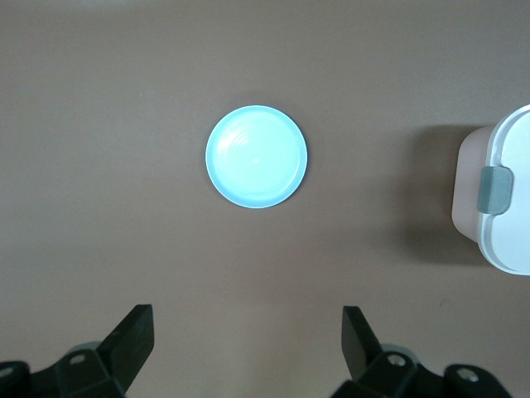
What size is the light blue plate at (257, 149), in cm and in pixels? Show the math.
Real size ≈ 18.5 cm
Edge pixels: (256, 105), (256, 207)
Size in the image = 207 − 105 = 102 px
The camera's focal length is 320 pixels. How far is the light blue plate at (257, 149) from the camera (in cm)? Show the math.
Depth = focal length × real size ÷ size in the image = 320 × 18.5 ÷ 102 = 58.0 cm
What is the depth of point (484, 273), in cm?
60.3
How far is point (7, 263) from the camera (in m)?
0.662
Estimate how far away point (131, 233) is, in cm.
63.7
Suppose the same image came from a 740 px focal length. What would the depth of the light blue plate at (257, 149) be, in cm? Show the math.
Depth = focal length × real size ÷ size in the image = 740 × 18.5 ÷ 102 = 134.2 cm
